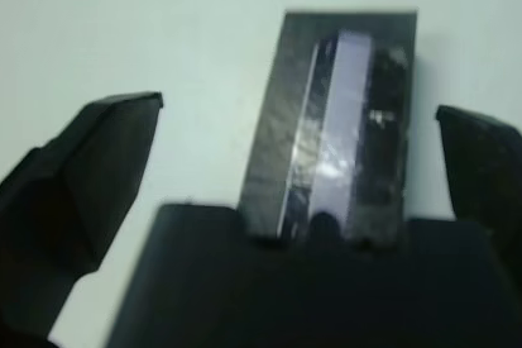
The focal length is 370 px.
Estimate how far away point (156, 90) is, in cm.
19.3
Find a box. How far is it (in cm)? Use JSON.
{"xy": [329, 152], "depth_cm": 12.7}
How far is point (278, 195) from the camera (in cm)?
12.5
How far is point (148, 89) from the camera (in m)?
0.195
